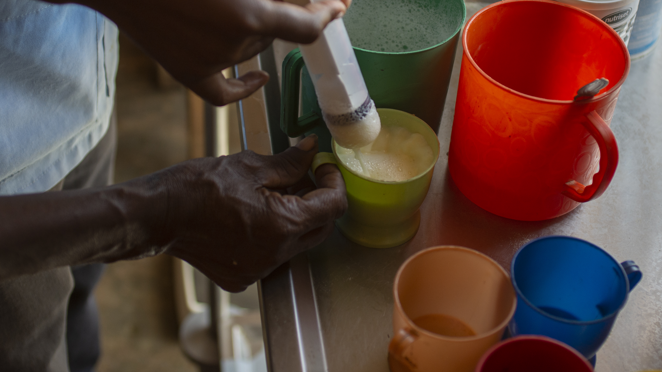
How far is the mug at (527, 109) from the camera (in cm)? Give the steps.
Opposite edges: (538, 0), (538, 221)
Real size ≈ 15.8 cm
Apparent size = 221 - 0 = 221 px
Focal length ≈ 1250 px
Depth = focal length * real size / apparent size = 1250 * 15.8 / 221 = 89.4 cm
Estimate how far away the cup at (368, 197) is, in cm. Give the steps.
Opposite edges: (381, 108), (380, 247)
Real size ≈ 9.6 cm
Apparent size = sqrt((381 - 380)^2 + (247 - 108)^2) = 139 px
Depth = focal length * real size / apparent size = 1250 * 9.6 / 139 = 86.3 cm
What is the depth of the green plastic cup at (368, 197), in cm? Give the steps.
Opposite edges: (380, 108), (380, 247)
Real size ≈ 9.6 cm
Apparent size = 247 - 108 = 139 px
Depth = focal length * real size / apparent size = 1250 * 9.6 / 139 = 86.3 cm
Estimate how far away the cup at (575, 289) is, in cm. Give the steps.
Opposite edges: (510, 267), (626, 301)
Real size ≈ 7.6 cm
Apparent size = sqrt((626 - 510)^2 + (301 - 267)^2) = 121 px
Depth = focal length * real size / apparent size = 1250 * 7.6 / 121 = 78.5 cm
